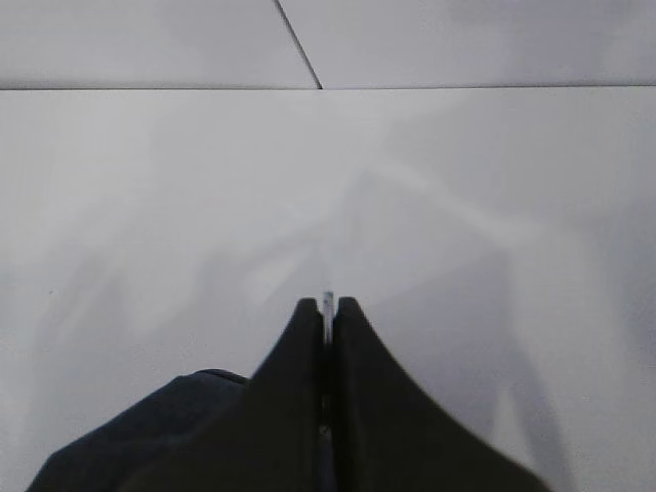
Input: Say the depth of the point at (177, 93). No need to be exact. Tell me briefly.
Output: The depth is 432 millimeters.
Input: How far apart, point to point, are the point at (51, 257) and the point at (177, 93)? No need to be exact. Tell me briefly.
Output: 168 millimeters
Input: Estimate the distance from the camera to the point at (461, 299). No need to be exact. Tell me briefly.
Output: Around 287 millimeters.
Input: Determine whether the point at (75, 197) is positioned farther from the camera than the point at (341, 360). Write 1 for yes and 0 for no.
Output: 1
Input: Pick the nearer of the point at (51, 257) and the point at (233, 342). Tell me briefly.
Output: Closer: the point at (233, 342)
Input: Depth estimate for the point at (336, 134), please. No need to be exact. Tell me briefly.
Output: 362 millimeters from the camera.
